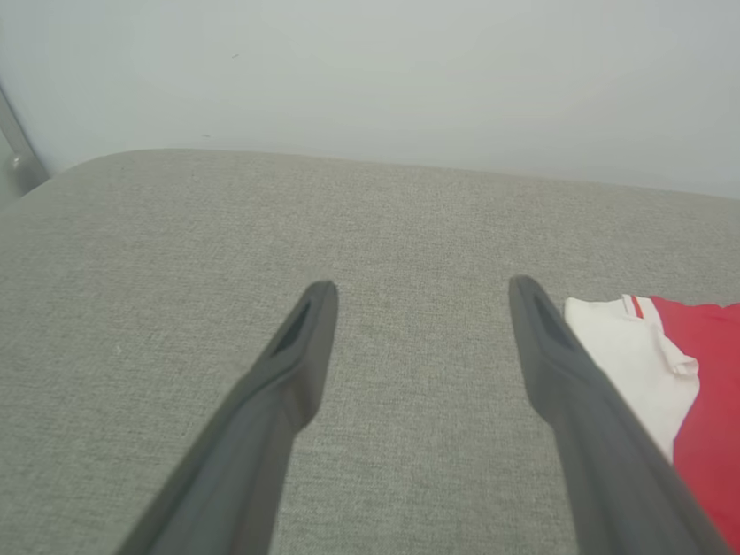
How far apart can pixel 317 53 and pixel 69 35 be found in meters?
0.320

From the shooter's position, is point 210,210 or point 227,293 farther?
point 210,210

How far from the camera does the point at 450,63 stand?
0.513 m

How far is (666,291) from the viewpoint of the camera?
0.888ft

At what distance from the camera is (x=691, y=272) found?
0.285 meters

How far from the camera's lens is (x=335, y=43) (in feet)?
1.727

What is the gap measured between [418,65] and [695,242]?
377mm

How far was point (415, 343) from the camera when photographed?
24.9 cm

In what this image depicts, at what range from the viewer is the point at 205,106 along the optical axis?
2.015ft

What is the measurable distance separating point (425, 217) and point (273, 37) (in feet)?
1.135

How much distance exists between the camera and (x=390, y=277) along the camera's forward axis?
291mm

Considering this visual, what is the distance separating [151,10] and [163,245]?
1.268 feet

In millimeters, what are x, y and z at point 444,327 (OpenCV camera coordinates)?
(44, 30, 256)

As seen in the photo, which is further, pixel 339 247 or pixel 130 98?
pixel 130 98

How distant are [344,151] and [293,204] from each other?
0.271 m

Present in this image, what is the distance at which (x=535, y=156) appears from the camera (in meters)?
0.567

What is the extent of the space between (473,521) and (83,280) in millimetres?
277

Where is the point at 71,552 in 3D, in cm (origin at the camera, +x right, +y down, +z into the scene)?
(-11.8, 10.9, 18.9)

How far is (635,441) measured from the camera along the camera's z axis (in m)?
0.059

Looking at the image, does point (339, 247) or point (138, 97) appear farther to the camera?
point (138, 97)

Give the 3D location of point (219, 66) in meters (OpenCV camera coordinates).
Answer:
(-0.190, -0.269, 0.574)

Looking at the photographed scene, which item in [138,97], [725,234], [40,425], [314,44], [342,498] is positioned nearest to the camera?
[342,498]

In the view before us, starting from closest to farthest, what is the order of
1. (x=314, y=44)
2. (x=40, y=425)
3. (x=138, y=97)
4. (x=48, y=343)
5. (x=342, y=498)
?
1. (x=342, y=498)
2. (x=40, y=425)
3. (x=48, y=343)
4. (x=314, y=44)
5. (x=138, y=97)
